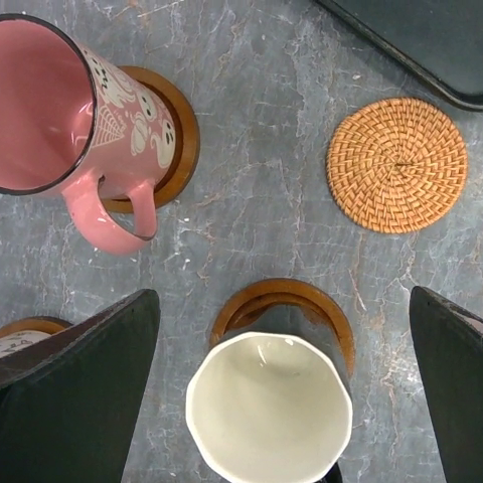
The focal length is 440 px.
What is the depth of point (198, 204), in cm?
33.3
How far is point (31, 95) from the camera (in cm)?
26.5
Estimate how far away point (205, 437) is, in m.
0.221
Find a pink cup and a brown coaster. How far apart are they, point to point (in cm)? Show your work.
Pink cup: at (53, 126), depth ≈ 29.9 cm
Brown coaster: at (397, 153), depth ≈ 31.1 cm
Difference in the image plane ≈ 24.1 cm
Depth difference = 31.1 − 29.9 = 1.2 cm
Distance = √(difference in the image plane² + depth difference²) = √(24.1² + 1.2²) = 24.1 cm
